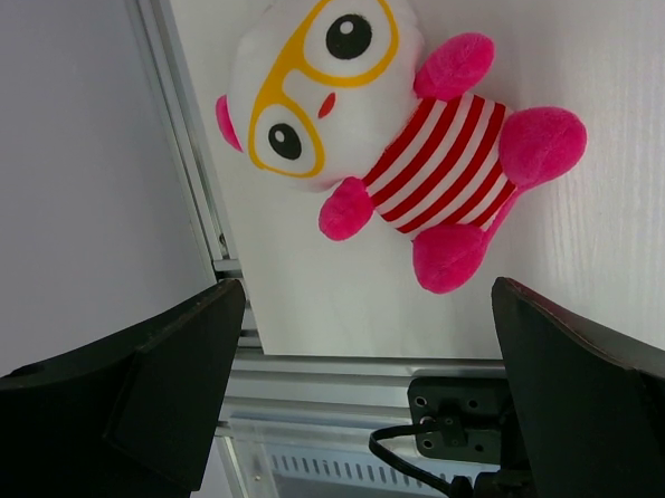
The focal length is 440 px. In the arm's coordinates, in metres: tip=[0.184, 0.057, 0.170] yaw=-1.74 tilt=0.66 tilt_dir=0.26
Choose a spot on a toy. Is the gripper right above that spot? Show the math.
Toy: at (329, 107)
Spot straight below the gripper: (424, 221)
Offset right in the image ≈ -0.042 m
Offset up in the image ≈ 0.060 m
Image right, in the arm's axes = (cos(yaw), sin(yaw)) = (cos(-1.74), sin(-1.74)) = (-0.168, -0.986)
Image up, in the arm's axes = (-sin(yaw), cos(yaw)) = (0.986, -0.168)
Move = offset right · image right + offset up · image up = -0.042 · (-0.168, -0.986) + 0.060 · (0.986, -0.168) = (0.066, 0.031) m
New position = tip + move = (0.184, 0.057) + (0.066, 0.031) = (0.250, 0.088) m
Distance to move = √(0.066² + 0.031²) = 0.073 m
Lined up (within 0.02 m)? 0.073 ≥ 0.02, so no
